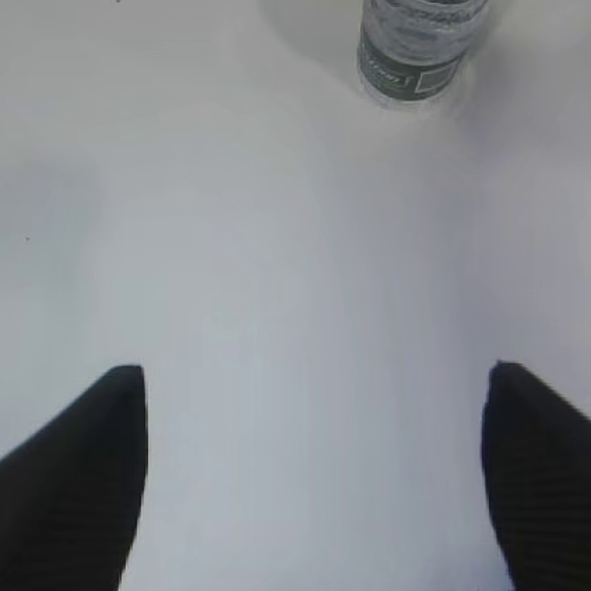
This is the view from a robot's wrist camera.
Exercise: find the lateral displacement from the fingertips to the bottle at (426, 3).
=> Right by 5.1 centimeters.
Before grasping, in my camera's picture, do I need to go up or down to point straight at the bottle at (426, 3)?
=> Up.
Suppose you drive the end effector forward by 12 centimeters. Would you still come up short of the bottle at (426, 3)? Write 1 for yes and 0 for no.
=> 1
